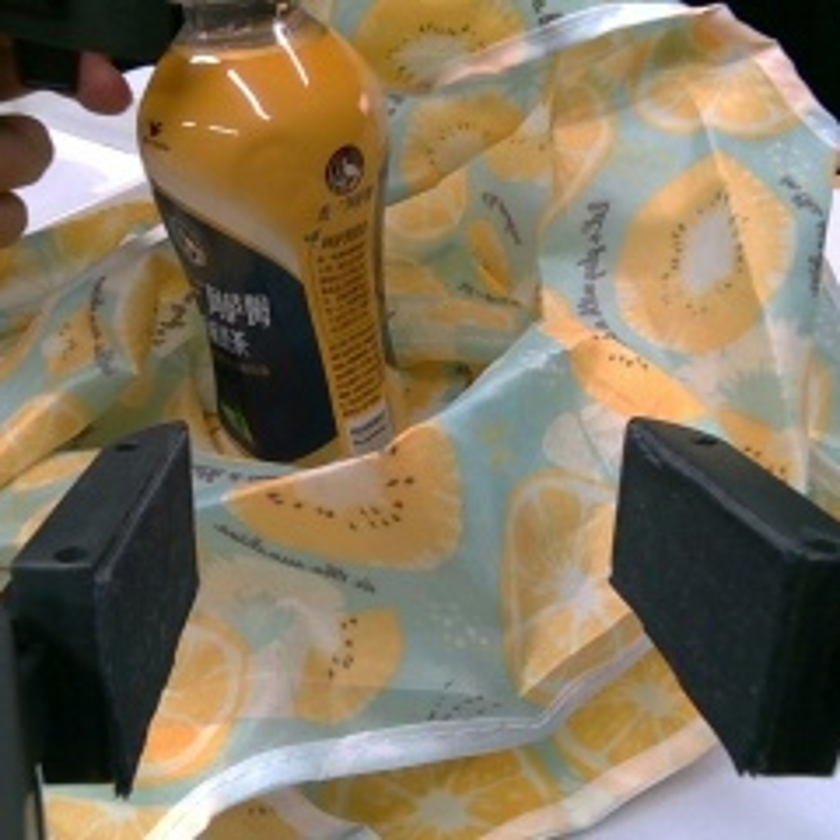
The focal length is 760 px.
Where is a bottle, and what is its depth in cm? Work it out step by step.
Location: (278, 225)
Endpoints: (168, 235), (378, 229)
Size in the image = sqrt((378 - 168)**2 + (235 - 229)**2) = 210 px
Real size ~ 5.2 cm
Distance from the camera = focal length * real size / size in the image = 760 * 5.2 / 210 = 18.8 cm
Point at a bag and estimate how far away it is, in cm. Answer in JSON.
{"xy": [652, 264], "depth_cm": 19.8}
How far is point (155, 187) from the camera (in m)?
0.179
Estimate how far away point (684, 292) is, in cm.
19.1
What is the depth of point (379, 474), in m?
0.141
